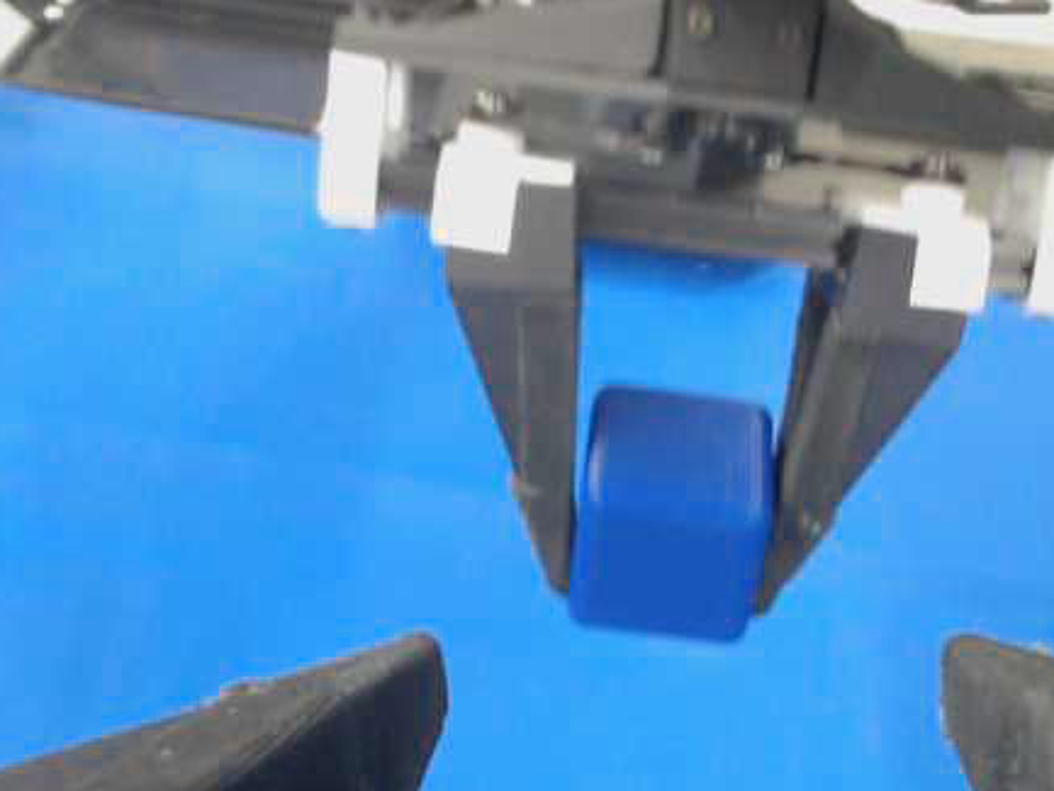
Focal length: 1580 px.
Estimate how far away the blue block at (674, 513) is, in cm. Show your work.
True size ≈ 3.1 cm
Endpoints: (577, 500), (771, 526)
Size in the image = sqrt((771 - 577)^2 + (526 - 500)^2) = 196 px
Distance = focal length * true size / size in the image = 1580 * 3.1 / 196 = 25.0 cm
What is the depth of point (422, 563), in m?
0.541
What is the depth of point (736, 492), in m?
0.258
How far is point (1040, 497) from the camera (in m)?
0.632
